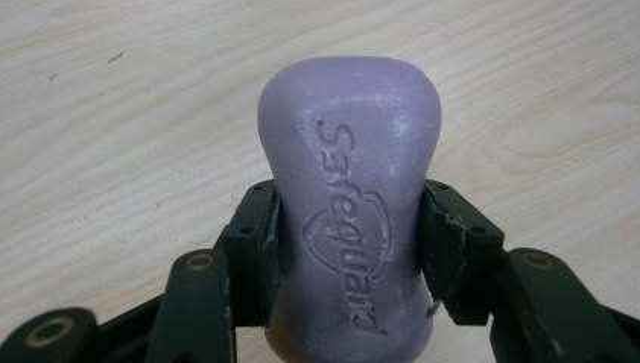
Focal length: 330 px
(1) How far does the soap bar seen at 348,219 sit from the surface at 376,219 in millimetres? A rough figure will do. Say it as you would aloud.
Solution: Six millimetres
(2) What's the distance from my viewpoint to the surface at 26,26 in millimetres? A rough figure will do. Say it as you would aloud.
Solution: One hundred eighty millimetres
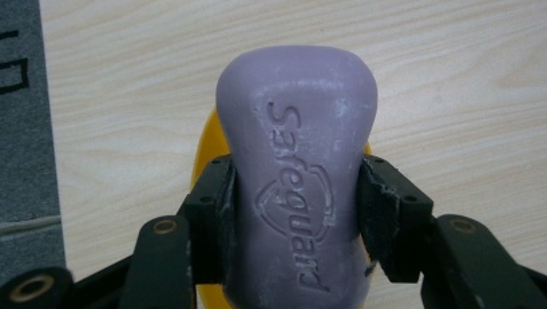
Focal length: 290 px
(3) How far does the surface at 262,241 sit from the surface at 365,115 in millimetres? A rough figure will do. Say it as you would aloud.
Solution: Forty-four millimetres
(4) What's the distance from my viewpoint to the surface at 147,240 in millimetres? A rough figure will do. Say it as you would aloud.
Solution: Sixty-three millimetres
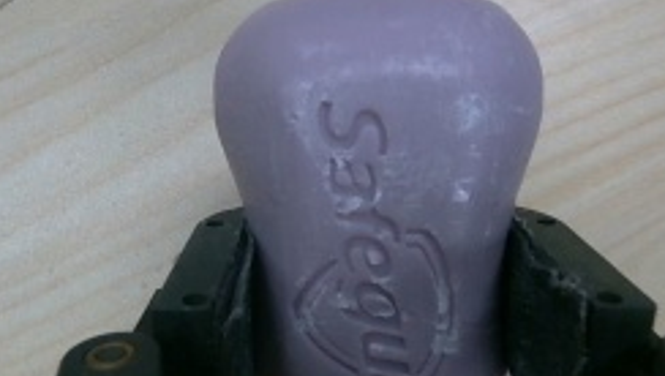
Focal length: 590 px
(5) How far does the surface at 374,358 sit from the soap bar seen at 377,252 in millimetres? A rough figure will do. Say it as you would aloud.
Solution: Fourteen millimetres
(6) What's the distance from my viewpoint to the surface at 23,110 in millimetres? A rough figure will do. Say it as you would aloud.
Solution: One hundred forty-three millimetres
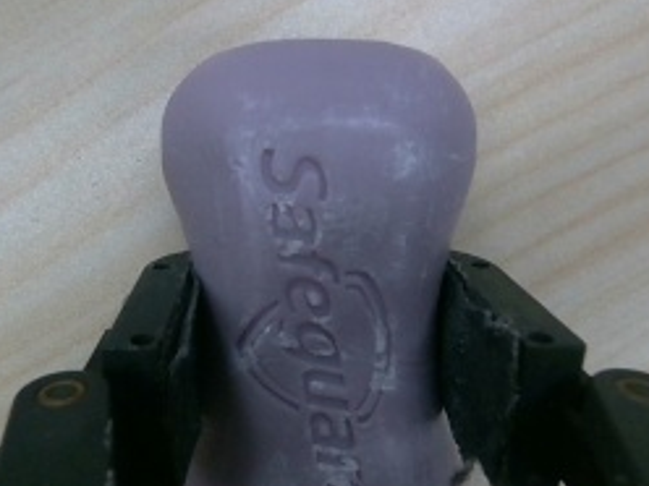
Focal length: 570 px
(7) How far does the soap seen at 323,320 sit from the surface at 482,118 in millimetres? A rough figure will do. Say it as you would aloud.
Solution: Sixty-seven millimetres
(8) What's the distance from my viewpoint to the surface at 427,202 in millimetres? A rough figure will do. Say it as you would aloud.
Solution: Seventy-seven millimetres
